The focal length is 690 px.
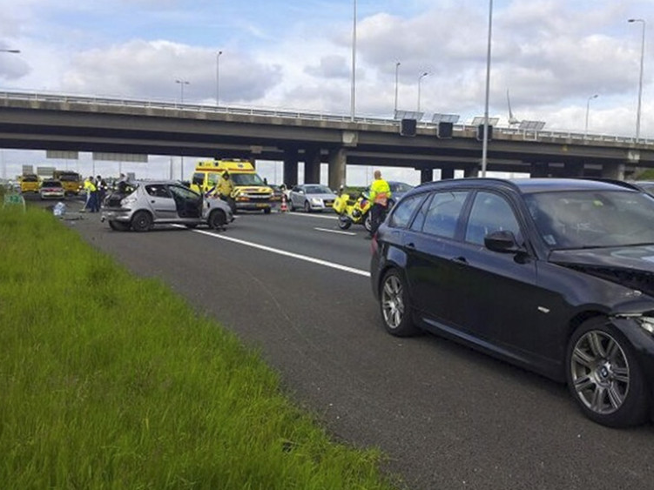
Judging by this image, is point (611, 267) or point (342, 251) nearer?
point (611, 267)

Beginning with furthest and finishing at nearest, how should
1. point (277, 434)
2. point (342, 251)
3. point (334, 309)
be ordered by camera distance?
point (342, 251) > point (334, 309) > point (277, 434)

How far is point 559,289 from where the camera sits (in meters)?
4.59

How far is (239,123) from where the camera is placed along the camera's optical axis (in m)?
52.3

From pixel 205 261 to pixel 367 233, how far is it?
305 inches

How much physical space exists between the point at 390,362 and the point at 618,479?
2545mm

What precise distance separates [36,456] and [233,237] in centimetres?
1647

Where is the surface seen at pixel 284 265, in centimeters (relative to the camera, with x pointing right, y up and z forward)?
(-77, -38, 1259)

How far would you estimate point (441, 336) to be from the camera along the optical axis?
6225 mm

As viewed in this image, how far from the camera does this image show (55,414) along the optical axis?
3.48 m

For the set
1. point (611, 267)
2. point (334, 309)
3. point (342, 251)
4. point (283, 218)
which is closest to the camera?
point (611, 267)

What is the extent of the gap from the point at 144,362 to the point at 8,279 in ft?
15.2

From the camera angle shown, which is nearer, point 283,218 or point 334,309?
point 334,309

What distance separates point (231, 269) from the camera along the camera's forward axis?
39.9 ft

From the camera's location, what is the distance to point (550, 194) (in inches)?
218

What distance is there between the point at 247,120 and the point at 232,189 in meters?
21.8

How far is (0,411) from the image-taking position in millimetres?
3530

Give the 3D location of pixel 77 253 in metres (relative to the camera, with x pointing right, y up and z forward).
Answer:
(-4.09, -0.14, 11.56)

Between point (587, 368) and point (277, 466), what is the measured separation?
234 cm

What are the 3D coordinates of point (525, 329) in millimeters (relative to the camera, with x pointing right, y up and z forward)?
(1425, -606, 4902)

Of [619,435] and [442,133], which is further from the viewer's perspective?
[442,133]

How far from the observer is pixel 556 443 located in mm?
4014

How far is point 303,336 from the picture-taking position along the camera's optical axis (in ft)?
22.5
